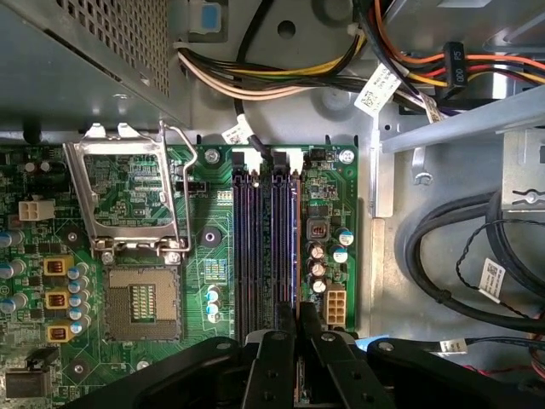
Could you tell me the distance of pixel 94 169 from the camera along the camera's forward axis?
17.7cm

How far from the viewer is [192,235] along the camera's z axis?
182 mm

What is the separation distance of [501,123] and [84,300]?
202 mm

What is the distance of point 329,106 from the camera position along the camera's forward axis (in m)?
0.189

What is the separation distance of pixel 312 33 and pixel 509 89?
11.3 cm

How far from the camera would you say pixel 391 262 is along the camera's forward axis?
20.0 centimetres

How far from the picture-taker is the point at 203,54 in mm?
183

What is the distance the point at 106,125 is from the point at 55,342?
119 millimetres

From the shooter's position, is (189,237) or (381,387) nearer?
(381,387)

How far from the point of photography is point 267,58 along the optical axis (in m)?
0.185

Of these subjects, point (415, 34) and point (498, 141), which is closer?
point (415, 34)

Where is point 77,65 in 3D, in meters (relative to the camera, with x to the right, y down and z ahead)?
(-0.048, -0.035, 0.082)

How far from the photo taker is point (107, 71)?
0.091m

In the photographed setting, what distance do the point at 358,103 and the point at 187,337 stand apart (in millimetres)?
153

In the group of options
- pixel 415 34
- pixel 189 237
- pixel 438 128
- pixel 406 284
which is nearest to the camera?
pixel 438 128

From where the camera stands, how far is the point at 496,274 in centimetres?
19.5

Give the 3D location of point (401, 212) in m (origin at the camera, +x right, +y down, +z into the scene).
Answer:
(0.076, 0.002, 0.198)

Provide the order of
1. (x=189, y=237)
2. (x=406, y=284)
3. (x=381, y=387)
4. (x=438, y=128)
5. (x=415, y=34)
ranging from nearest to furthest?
(x=381, y=387) → (x=438, y=128) → (x=415, y=34) → (x=189, y=237) → (x=406, y=284)

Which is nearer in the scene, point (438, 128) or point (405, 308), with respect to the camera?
point (438, 128)

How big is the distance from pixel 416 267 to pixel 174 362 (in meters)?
0.152

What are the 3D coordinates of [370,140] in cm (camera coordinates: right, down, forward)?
(5.5, -3.8, 18.9)

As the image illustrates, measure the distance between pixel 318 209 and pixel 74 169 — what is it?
0.122 m

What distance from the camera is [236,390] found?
4.01 inches
